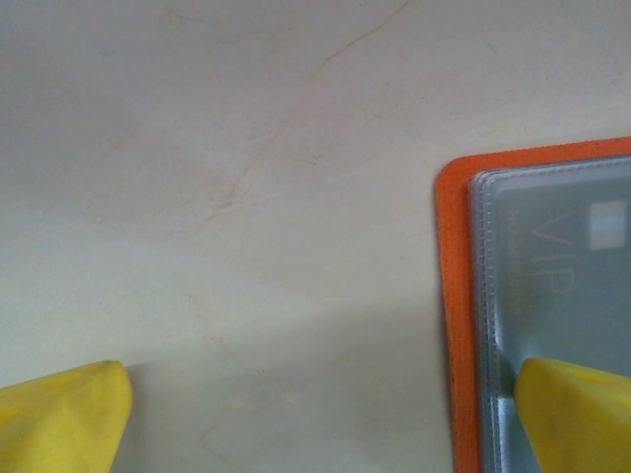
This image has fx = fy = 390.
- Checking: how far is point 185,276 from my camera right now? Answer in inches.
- Approximately 3.8 inches
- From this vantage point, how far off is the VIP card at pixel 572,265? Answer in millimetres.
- Approximately 90 millimetres
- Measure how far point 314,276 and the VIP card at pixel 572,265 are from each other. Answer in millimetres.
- Approximately 61 millimetres
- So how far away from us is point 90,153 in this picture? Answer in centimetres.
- Approximately 9.3 centimetres
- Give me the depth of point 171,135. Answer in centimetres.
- Approximately 9.3 centimetres
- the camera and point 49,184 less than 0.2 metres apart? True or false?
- True
